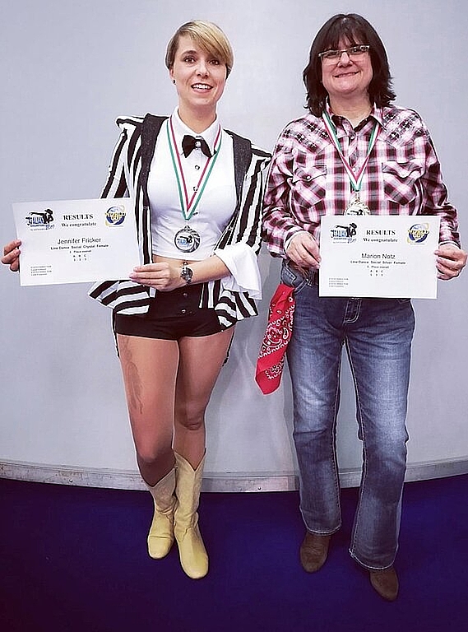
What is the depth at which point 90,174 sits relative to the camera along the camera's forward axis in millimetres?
2262

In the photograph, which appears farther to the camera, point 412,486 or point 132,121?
point 412,486

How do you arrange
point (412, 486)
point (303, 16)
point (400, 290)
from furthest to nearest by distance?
point (412, 486)
point (303, 16)
point (400, 290)

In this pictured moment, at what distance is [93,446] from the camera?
99.1 inches

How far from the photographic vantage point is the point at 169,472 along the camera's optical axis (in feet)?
6.33

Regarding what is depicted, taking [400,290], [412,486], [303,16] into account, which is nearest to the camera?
[400,290]

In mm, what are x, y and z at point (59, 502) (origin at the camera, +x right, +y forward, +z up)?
(-799, 2418, -854)

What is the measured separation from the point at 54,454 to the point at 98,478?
0.24m

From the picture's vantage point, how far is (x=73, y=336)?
7.95ft

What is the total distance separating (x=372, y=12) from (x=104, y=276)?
5.19 feet

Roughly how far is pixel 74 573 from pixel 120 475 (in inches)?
23.7

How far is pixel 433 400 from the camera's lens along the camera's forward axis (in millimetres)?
2510

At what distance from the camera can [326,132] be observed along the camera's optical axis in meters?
1.57

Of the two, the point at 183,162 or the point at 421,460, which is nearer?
the point at 183,162

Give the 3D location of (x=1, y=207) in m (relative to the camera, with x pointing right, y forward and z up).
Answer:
(-1.03, 2.33, 0.48)

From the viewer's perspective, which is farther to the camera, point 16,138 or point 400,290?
point 16,138

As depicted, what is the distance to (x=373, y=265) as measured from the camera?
148cm

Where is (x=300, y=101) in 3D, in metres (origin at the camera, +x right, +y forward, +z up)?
(0.28, 2.21, 0.90)

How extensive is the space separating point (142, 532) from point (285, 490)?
71 cm

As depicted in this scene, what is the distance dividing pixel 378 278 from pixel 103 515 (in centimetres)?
162

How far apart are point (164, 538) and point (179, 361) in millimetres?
748

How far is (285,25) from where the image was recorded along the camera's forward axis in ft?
7.02

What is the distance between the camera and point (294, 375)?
175 centimetres
